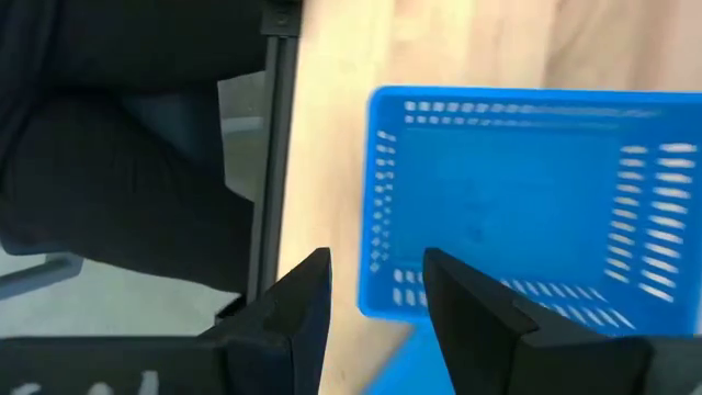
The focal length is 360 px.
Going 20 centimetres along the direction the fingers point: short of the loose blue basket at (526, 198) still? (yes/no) No
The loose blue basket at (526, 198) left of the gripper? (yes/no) No
